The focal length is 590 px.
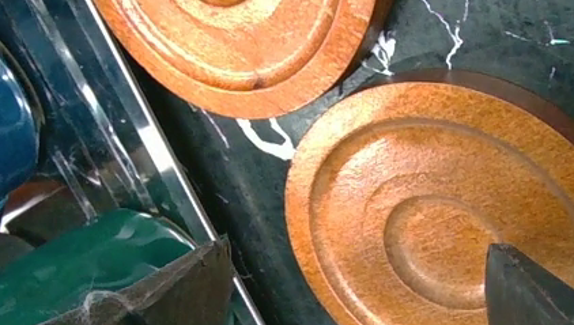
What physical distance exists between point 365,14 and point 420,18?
1.5 centimetres

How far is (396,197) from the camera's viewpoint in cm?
17.1

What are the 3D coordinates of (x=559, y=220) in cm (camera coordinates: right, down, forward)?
(7.0, 1.5, 14.2)

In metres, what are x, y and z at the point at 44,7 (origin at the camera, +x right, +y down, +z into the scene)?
(-0.088, -0.057, 0.236)

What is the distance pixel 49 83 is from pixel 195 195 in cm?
7.9

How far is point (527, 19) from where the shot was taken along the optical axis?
134 mm

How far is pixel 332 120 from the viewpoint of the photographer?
0.168m

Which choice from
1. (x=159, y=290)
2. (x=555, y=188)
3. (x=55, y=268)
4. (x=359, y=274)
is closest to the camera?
(x=159, y=290)

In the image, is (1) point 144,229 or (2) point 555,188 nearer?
(2) point 555,188

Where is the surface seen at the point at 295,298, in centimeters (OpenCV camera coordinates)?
(0.4, 5.3, 23.2)

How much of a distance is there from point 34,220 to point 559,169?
25.4 centimetres

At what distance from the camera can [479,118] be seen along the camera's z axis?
141mm

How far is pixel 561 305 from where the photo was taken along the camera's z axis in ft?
0.298

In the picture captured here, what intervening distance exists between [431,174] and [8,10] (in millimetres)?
184

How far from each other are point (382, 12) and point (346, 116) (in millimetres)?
30

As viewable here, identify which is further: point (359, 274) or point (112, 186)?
point (112, 186)

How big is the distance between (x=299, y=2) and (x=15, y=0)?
136 millimetres

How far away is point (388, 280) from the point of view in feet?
0.614

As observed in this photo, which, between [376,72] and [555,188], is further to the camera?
[376,72]

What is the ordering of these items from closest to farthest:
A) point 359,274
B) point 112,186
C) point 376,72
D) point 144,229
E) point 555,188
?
point 555,188 → point 376,72 → point 359,274 → point 144,229 → point 112,186

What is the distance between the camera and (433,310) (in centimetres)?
18.2

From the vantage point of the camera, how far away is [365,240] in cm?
18.5

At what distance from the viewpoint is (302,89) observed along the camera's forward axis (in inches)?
6.75
